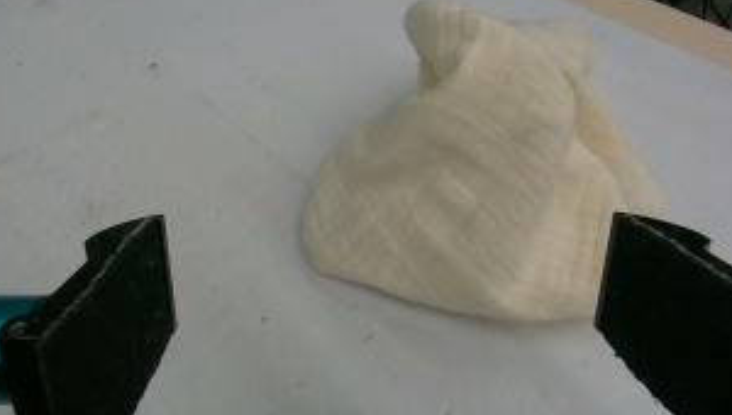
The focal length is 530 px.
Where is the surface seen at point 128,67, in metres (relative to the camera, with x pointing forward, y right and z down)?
(0.324, -0.149, -0.088)

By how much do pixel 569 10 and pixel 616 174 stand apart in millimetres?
193

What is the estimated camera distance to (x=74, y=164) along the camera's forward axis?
0.271m

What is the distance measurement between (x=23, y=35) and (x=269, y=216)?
0.787 feet

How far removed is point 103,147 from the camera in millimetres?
279

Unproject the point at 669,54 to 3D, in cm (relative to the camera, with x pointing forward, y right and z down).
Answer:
(33.9, 18.5, -9.3)

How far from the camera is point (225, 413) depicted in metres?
0.193

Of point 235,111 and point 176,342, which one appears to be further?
point 235,111

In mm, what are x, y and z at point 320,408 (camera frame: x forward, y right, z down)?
(195, -17, 75)

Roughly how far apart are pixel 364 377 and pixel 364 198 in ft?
0.236

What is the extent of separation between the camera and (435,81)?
21.2 cm

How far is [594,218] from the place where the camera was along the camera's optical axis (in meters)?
0.209

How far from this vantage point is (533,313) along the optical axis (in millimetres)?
202

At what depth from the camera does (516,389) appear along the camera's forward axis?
0.203 meters

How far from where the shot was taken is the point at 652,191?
244 mm

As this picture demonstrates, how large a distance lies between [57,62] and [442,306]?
0.942 ft

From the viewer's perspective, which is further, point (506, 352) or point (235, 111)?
point (235, 111)

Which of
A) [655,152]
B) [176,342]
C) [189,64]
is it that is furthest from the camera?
[189,64]

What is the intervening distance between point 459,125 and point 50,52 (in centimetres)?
28.6

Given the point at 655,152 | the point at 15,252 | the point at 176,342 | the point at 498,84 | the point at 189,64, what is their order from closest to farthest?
the point at 498,84 < the point at 176,342 < the point at 15,252 < the point at 655,152 < the point at 189,64

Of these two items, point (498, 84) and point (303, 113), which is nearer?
point (498, 84)

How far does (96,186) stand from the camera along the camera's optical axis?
26.1 centimetres

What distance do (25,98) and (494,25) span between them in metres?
0.273
